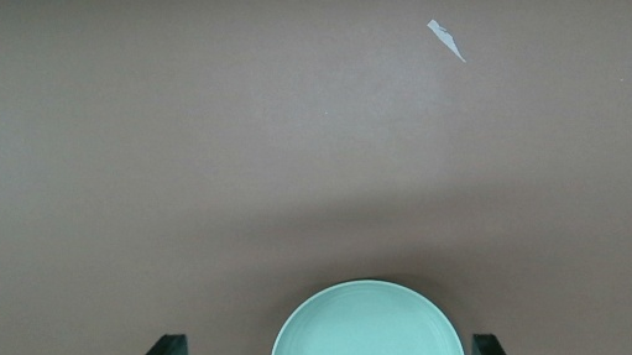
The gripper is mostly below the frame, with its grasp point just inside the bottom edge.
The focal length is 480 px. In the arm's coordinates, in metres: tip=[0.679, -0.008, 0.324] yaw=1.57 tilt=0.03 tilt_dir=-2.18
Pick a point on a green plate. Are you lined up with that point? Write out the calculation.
Green plate: pixel (372, 325)
Spot straight below the gripper: (359, 200)
Offset right in the picture ≈ 0.012 m
Offset up in the picture ≈ -0.131 m
Picture right, in the arm's axes = (cos(yaw), sin(yaw)) = (cos(1.57), sin(1.57)) = (0.001, 1.000)
Picture up, in the arm's axes = (-sin(yaw), cos(yaw)) = (-1.000, 0.001)
Move = offset right × picture right + offset up × picture up = 0.012 × (0.001, 1.000) + (-0.131) × (-1.000, 0.001) = (0.131, 0.012) m
New position = tip + move = (0.679, -0.008) + (0.131, 0.012) = (0.810, 0.004) m
Length of the move = √(0.131² + 0.012²) = 0.132 m
Lined up (within 0.02 m)? 0.132 ≥ 0.02, so no
